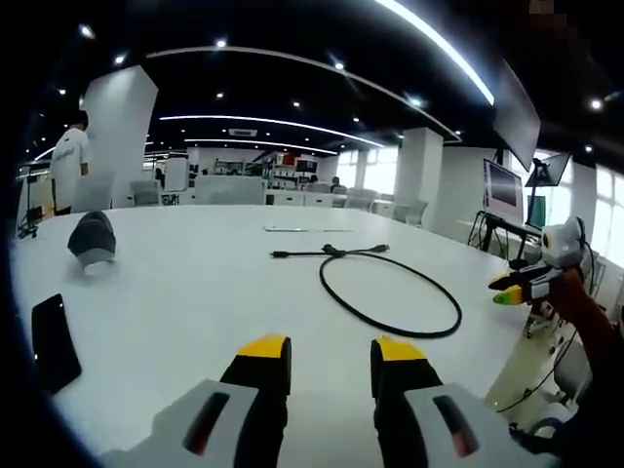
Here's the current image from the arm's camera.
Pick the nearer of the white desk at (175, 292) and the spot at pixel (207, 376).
spot at pixel (207, 376)
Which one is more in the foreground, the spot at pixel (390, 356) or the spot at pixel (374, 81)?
spot at pixel (390, 356)
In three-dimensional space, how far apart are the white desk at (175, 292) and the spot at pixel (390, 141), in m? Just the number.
6.38
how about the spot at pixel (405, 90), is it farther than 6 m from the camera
No.
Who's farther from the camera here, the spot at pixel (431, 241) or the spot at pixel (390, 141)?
spot at pixel (390, 141)
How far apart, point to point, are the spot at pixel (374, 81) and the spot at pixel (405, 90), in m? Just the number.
0.55
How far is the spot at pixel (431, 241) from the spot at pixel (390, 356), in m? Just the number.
0.68
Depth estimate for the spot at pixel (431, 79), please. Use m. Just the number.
1.99
